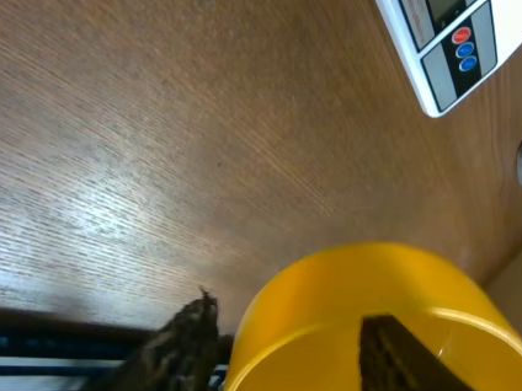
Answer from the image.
Question: the move, not forward, that aims the claw at the white scale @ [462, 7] (m)?
Answer: 0.101 m right, 0.062 m up

Question: how far in front of the tool tip is the white scale, along the approach
I need it in m.
Answer: ~0.191 m

